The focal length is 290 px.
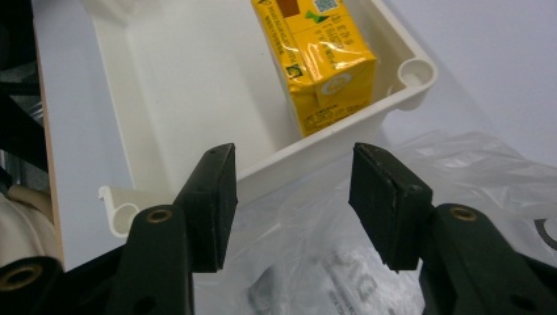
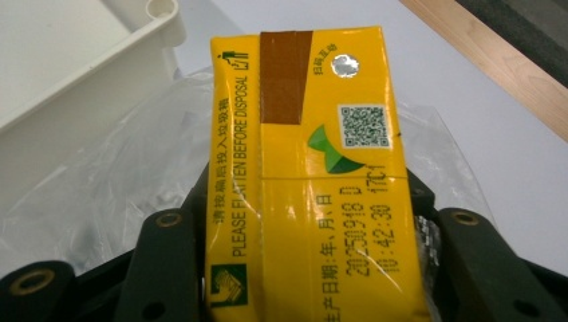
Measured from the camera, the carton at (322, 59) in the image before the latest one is 125mm away.
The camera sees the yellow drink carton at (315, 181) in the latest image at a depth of 71mm.
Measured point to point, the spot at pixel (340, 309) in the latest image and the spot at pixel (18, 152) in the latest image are 197mm apart.
